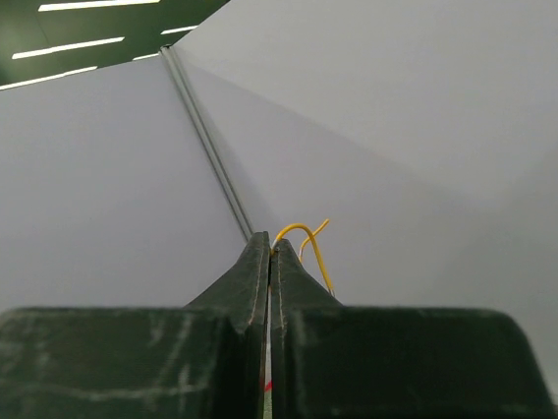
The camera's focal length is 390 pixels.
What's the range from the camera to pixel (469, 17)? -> About 55.3 cm
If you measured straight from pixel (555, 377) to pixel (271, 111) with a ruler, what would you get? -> About 77.4 cm
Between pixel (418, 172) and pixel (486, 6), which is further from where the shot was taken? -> Pixel (418, 172)
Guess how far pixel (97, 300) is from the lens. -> About 81.9 cm
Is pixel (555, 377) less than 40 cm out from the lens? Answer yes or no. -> No
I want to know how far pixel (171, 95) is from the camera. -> About 98.5 cm
